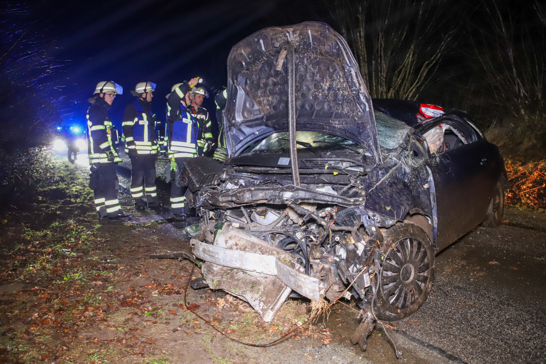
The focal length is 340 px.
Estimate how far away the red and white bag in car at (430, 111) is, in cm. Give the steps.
Edge pixels: (419, 110), (444, 113)
Actual span: about 33.6 cm
Span in pixels = sqrt((444 - 419)^2 + (113 - 110)^2) = 25 px
Distance = focal length * actual span / span in pixels = 340 * 33.6 / 25 = 457.0 cm
